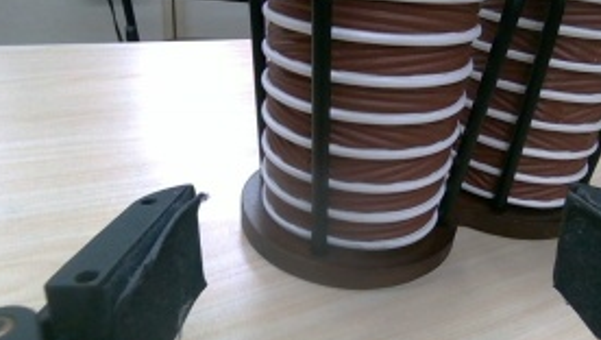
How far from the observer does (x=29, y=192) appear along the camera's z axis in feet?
0.790

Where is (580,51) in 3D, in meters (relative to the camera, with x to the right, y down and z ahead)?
(0.122, -0.052, 0.198)

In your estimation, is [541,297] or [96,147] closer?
[541,297]

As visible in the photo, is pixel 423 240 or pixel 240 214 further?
pixel 240 214

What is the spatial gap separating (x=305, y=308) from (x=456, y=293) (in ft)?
0.214

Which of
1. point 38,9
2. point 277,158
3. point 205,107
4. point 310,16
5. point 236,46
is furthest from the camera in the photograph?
point 38,9

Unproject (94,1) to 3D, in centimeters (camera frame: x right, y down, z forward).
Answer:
(-58.7, -48.3, 139.2)

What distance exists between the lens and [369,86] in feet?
0.532

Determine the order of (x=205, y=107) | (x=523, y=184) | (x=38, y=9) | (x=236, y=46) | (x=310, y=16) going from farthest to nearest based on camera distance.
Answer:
(x=38, y=9), (x=236, y=46), (x=205, y=107), (x=523, y=184), (x=310, y=16)

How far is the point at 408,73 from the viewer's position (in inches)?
6.39

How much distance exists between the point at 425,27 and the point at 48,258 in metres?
0.173

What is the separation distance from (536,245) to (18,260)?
0.774 ft

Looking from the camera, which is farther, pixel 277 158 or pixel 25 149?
pixel 25 149

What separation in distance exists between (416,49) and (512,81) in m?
0.079

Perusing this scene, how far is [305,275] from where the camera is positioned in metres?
0.196

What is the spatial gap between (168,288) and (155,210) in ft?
0.048

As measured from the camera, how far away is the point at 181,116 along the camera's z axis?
0.341m

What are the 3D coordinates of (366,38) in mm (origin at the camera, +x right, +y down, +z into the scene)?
(22, -43, 155)

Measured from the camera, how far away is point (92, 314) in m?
0.066

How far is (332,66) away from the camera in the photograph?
0.536 ft

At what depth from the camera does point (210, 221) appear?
0.231 m

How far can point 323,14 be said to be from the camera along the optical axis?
15.0cm

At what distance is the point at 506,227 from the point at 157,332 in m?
0.199
